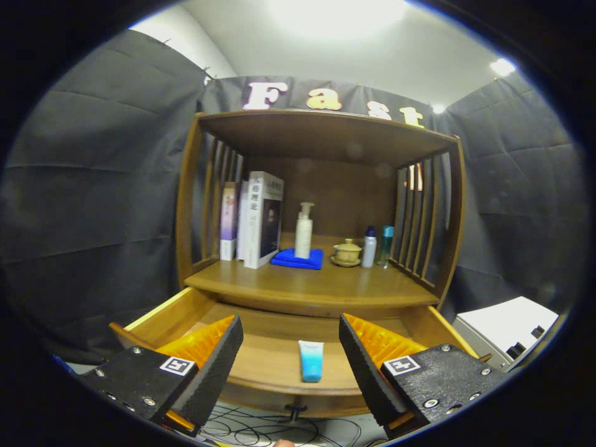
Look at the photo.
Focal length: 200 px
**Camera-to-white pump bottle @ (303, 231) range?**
I'd estimate 58 centimetres.

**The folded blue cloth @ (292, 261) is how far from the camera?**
54 centimetres or so.

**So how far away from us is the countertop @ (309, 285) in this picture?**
It's roughly 41 centimetres from the lens.

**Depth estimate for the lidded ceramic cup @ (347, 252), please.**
Approximately 56 centimetres.

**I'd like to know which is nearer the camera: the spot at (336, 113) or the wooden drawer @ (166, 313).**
The wooden drawer @ (166, 313), I think.

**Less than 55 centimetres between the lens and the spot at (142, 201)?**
no

